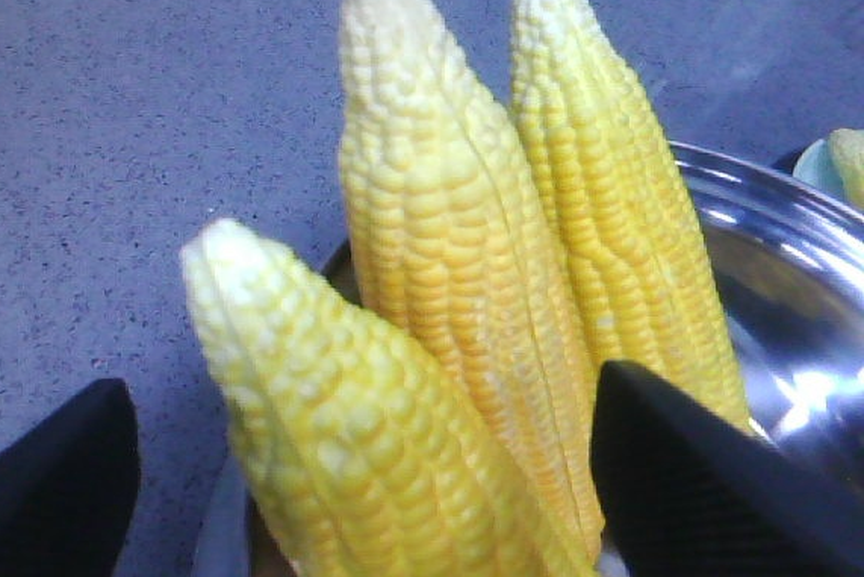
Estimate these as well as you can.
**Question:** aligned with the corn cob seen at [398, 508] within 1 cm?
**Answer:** Nope.

